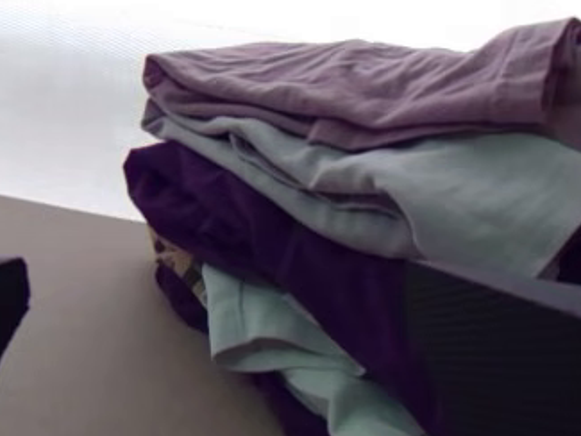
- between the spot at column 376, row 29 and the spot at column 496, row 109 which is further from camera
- the spot at column 376, row 29
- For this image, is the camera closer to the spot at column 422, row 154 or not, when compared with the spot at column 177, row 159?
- yes
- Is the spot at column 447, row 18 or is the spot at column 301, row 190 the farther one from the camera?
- the spot at column 447, row 18
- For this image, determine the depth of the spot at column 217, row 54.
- around 16.6 in
